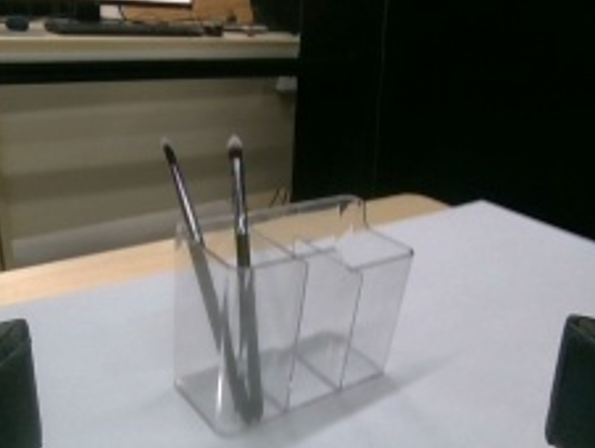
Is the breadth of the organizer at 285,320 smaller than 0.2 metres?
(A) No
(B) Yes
(B) Yes
